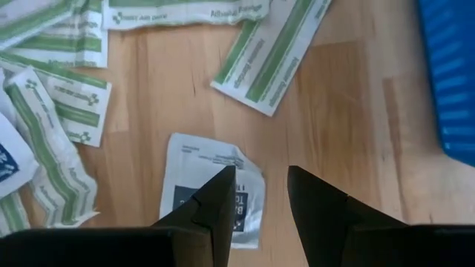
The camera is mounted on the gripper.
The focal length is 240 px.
Seen from the gripper's frame, the fingertips reach the blue bin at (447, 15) by moving three inches right, three inches up and one inch forward.
Seen from the gripper's frame, the fingertips reach the white antiseptic packet at (129, 14) by moving three inches left, three inches up and two inches forward.
The green-and-white strip at (253, 78) lies roughly two inches from the fingertips.
